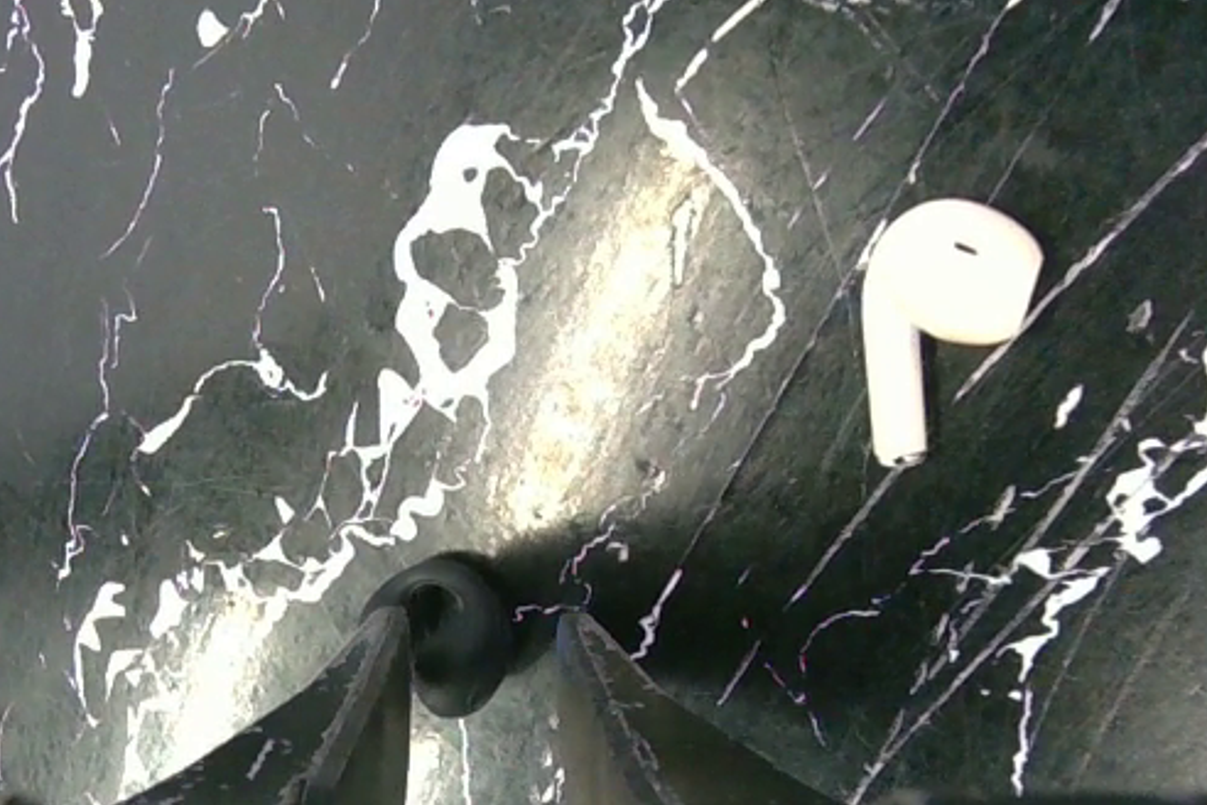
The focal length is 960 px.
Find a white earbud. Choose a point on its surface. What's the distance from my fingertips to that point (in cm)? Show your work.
Where the fingertips would meet: pixel (476, 631), depth ≈ 14.9 cm
White earbud: pixel (955, 268), depth ≈ 10.5 cm
Ahead = object depth - fingertip depth = 10.5 - 14.9 = -4.4 cm
Right of the fingertips ≈ 5.3 cm
Down from the fingertips ≈ -4.5 cm
Straight-line distance = √(ahead² + right² + down²) = √((-4.4)² + 5.3² + (-4.5)²) = 8.2 cm
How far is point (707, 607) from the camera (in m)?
0.141
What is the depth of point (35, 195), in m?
0.192
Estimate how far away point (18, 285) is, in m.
0.200
